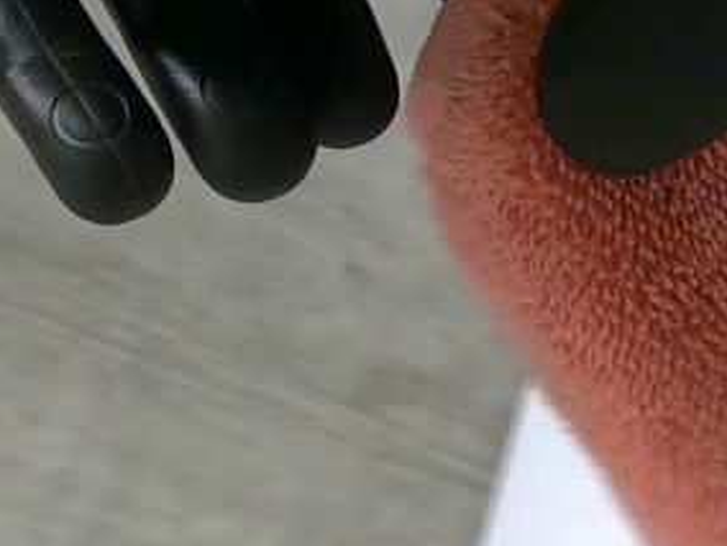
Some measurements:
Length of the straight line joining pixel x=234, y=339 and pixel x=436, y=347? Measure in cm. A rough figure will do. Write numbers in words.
Fourteen centimetres
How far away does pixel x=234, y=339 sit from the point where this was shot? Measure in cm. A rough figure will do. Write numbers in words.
Sixty-six centimetres
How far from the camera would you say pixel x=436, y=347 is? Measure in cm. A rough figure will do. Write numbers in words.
Seventy-one centimetres
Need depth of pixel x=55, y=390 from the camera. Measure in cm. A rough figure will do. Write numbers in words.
Sixty-two centimetres
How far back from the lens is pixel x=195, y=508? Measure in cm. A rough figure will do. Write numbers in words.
Sixty-four centimetres
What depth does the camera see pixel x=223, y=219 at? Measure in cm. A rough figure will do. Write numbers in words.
Sixty-seven centimetres
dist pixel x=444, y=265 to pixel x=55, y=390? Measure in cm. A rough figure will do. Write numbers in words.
Twenty-eight centimetres
